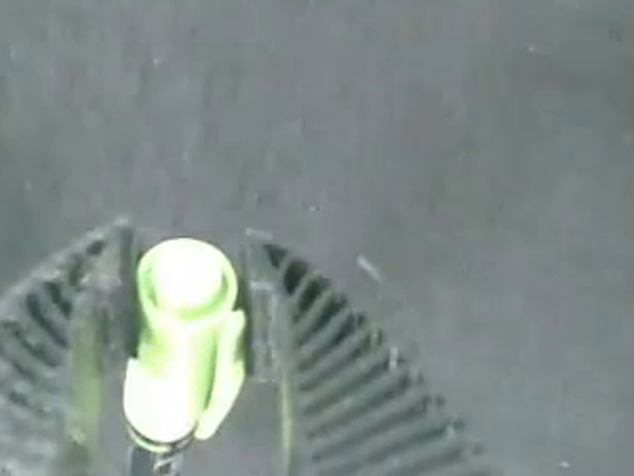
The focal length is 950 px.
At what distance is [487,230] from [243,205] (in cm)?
6.9

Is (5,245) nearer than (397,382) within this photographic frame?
No

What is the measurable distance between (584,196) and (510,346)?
4.7 cm

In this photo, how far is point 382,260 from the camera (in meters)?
0.28

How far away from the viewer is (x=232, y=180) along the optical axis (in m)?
0.27

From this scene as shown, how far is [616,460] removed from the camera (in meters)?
0.28

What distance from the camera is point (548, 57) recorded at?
0.27 meters

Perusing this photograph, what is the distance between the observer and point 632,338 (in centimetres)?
28.2

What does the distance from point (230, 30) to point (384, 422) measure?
185mm

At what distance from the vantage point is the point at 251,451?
276 millimetres

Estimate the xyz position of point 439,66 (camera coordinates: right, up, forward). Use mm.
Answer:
(35, 49, 271)

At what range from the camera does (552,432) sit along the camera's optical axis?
11.13 inches

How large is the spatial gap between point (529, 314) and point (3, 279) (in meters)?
0.15

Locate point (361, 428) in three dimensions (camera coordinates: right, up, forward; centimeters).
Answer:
(0.4, -1.9, 10.0)

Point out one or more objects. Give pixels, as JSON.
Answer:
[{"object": "green cap", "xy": [177, 333]}]

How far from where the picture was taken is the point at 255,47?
0.27 metres
